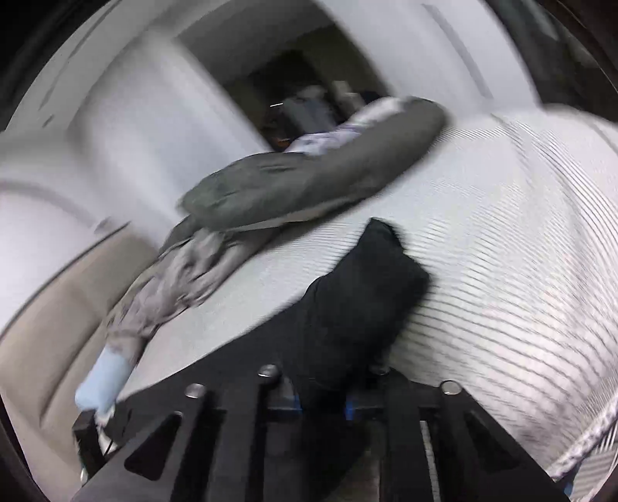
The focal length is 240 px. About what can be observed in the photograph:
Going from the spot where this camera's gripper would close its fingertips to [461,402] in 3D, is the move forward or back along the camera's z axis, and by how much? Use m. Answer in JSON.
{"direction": "back", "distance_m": 0.073}

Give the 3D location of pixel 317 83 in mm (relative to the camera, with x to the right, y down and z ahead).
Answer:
(35, -2786, 2933)

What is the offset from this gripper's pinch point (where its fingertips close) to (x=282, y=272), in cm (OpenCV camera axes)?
(-7.9, -1.6, 43.5)

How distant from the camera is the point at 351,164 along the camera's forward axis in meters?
0.518

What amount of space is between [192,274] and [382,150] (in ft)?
2.530

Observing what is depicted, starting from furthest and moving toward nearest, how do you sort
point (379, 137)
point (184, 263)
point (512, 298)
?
point (184, 263) > point (379, 137) > point (512, 298)

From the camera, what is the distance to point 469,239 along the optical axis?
26.1 centimetres

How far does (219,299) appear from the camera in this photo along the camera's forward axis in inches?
28.08

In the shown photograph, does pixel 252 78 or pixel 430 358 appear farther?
pixel 252 78

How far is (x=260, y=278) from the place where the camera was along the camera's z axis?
0.620 m

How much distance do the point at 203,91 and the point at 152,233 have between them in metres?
1.385

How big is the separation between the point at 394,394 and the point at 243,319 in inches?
18.33

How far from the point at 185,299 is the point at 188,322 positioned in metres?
0.164

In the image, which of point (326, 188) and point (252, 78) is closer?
point (326, 188)

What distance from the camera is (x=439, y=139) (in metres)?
0.554

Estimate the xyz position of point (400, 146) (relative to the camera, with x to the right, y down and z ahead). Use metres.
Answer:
(0.205, -0.282, 0.502)

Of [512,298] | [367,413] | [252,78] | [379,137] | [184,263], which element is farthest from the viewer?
[252,78]

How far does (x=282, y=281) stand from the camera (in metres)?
0.523

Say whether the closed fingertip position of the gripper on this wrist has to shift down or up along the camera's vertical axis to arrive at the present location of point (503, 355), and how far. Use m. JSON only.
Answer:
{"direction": "down", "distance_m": 0.039}

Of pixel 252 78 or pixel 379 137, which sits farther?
pixel 252 78

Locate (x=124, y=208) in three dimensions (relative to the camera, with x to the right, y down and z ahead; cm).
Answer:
(-183.7, -53.3, 171.5)

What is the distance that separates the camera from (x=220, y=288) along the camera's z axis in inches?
31.20

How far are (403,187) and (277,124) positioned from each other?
133.19 inches

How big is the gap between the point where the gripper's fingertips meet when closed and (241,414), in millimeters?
74

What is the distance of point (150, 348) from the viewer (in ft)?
2.660

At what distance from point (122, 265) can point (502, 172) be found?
2.173 m

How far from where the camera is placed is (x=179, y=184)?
1774 mm
